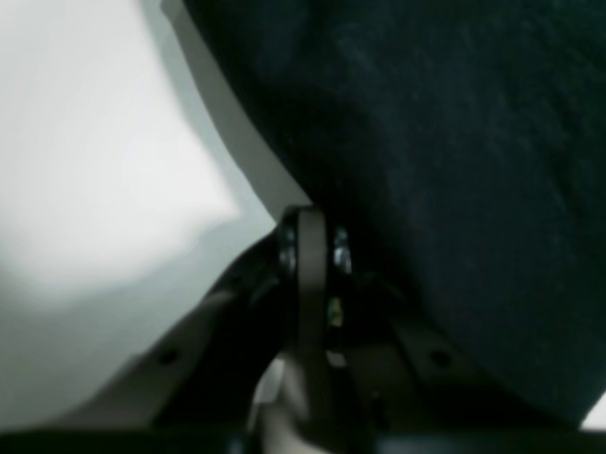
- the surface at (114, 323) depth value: 109 mm
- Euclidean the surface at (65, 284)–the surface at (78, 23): 87 mm
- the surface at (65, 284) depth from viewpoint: 109 mm
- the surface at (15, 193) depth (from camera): 110 mm
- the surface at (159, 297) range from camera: 110 mm
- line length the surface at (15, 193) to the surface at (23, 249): 18 mm
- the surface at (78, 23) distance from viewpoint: 115 mm
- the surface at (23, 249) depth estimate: 109 mm
